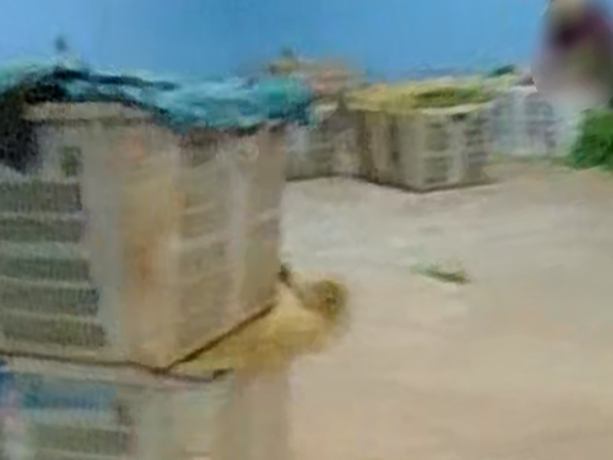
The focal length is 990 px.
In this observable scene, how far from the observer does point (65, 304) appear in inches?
56.50

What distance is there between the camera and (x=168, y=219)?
1.394 m

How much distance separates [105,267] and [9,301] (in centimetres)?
18.1

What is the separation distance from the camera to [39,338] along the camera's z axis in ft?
4.814

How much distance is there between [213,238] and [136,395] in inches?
10.01

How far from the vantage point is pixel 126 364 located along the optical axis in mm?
1436

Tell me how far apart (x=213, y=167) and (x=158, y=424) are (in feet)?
1.265

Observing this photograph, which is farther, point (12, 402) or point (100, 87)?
point (12, 402)

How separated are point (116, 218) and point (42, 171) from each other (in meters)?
0.133

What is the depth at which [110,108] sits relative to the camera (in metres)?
1.335

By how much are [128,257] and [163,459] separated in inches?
12.49

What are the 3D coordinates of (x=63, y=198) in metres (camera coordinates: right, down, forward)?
(-0.349, -0.045, 1.401)

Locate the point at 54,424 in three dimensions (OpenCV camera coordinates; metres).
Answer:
(-0.388, 0.299, 1.514)

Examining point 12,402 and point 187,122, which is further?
point 12,402

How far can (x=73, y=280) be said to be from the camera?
4.669ft

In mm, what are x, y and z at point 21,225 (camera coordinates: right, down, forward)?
(-420, -6, 1436)

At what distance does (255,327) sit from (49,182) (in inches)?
17.31

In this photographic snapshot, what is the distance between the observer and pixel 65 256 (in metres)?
1.416

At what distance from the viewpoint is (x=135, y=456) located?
58.56 inches

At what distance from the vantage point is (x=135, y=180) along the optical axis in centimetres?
136.0
